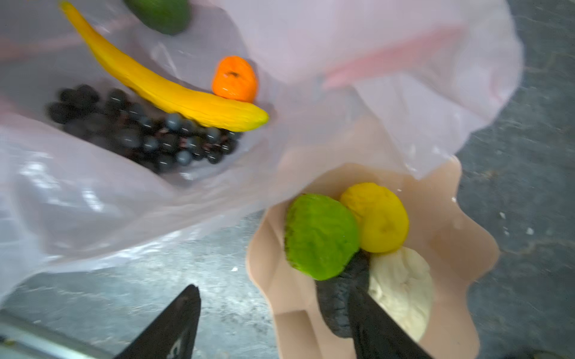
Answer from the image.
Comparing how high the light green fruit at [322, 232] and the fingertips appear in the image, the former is higher.
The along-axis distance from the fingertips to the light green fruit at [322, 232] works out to 3 inches.
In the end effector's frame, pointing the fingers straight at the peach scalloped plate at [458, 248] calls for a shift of 8 inches to the right and 3 inches down.
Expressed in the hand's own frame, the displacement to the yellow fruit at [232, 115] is 2 inches to the left, 2 inches up and 6 inches forward.
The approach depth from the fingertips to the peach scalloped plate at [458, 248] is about 4 inches.
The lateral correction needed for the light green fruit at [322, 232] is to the right.
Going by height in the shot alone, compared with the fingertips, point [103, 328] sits lower.
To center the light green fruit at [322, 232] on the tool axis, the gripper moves 2 inches to the right and 1 inch down.
